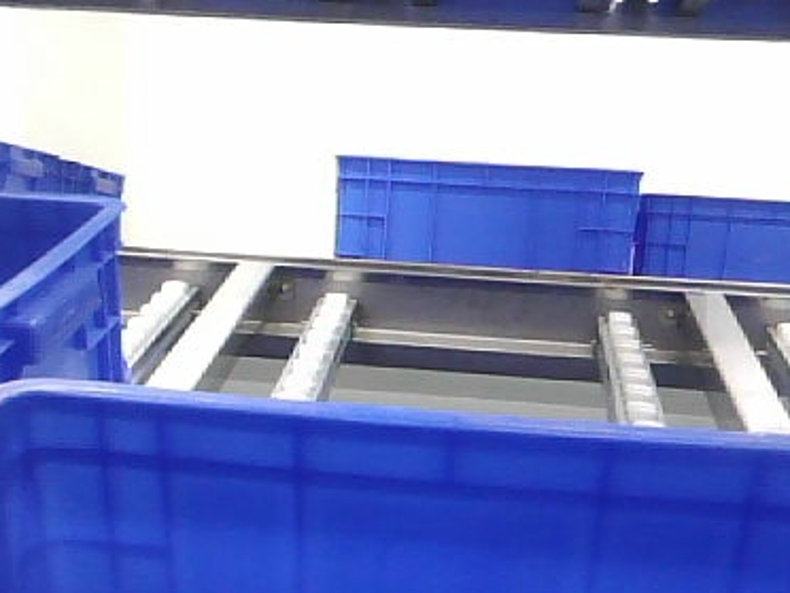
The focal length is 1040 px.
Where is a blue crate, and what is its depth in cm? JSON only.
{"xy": [455, 213], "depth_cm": 127.1}
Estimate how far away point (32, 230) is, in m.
0.750
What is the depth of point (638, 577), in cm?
46.4
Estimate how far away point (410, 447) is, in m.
0.449
